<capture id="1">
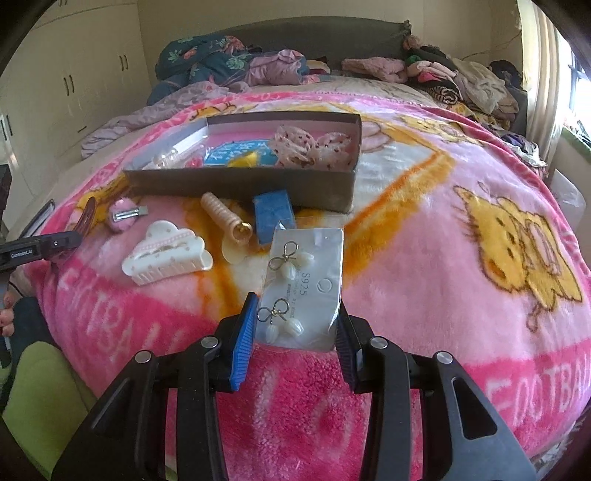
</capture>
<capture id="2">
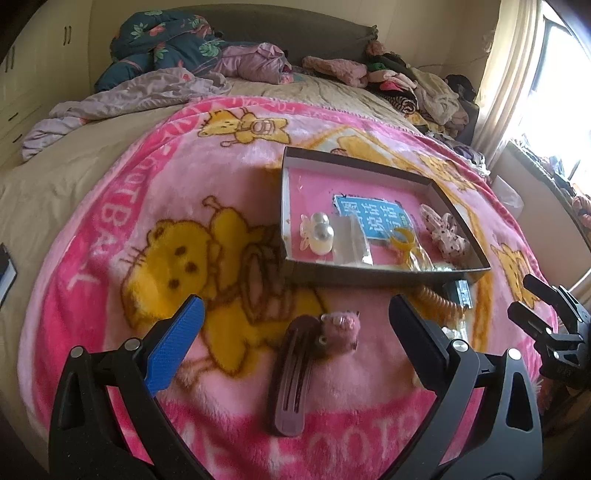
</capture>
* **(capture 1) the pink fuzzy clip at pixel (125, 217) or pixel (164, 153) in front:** The pink fuzzy clip at pixel (125, 217)
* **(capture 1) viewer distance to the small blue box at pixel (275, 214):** 17.6 centimetres
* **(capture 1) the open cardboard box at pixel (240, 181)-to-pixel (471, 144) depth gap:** 13.6 centimetres
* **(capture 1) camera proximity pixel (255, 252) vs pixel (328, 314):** Pixel (328, 314)
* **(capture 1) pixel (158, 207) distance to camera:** 23.3 centimetres
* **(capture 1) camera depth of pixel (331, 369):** 11.7 centimetres
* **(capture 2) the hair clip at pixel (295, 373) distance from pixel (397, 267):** 17.4 centimetres
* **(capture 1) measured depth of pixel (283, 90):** 89.4 centimetres
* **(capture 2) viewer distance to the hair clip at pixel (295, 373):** 16.1 centimetres
